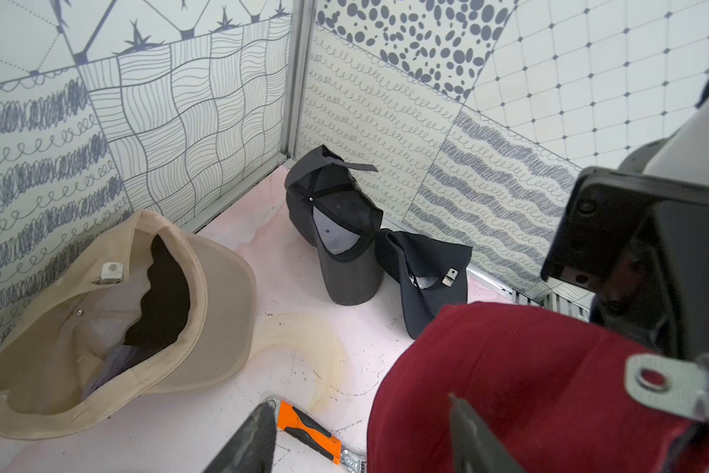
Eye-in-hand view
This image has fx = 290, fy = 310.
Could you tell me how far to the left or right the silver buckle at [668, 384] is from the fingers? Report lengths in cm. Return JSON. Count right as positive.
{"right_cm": 8.4}
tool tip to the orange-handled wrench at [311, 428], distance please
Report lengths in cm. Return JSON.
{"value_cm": 33.6}
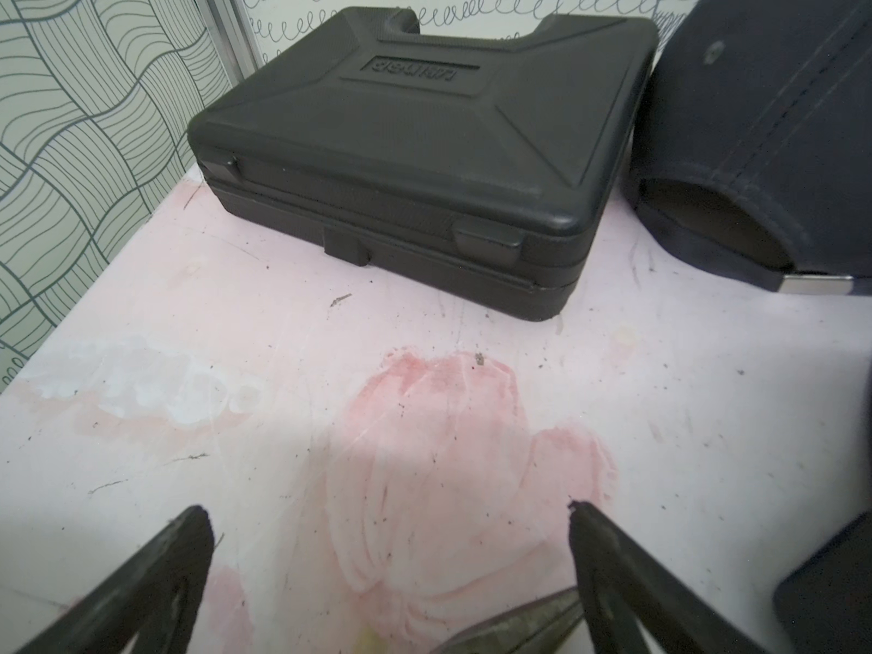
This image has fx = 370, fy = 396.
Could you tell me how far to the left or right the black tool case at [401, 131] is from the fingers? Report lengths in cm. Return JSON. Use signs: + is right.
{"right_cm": 0.6}
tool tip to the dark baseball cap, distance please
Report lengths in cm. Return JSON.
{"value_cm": 19.7}
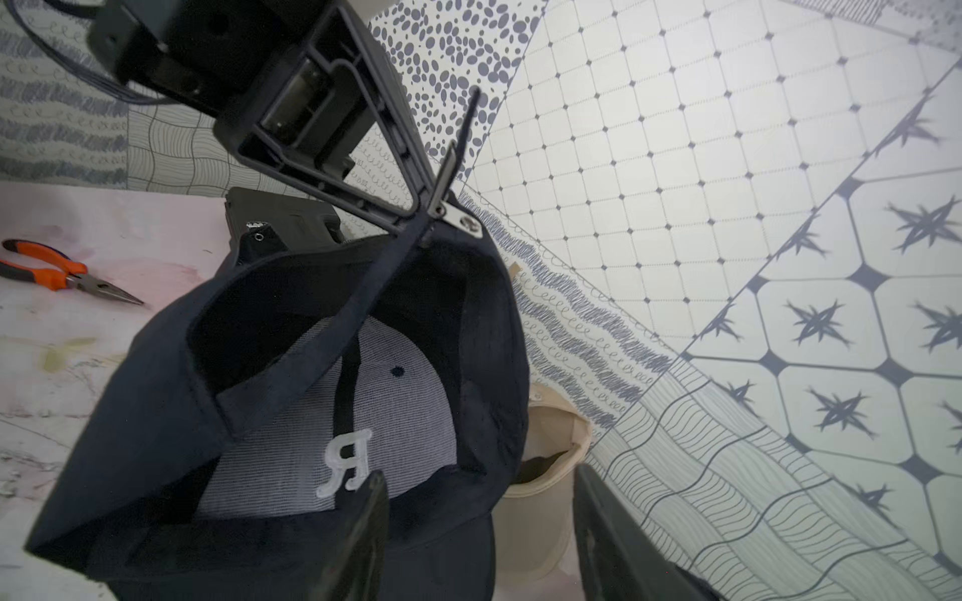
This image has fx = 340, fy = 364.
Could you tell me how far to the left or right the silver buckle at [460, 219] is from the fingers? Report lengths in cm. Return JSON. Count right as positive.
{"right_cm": -0.7}
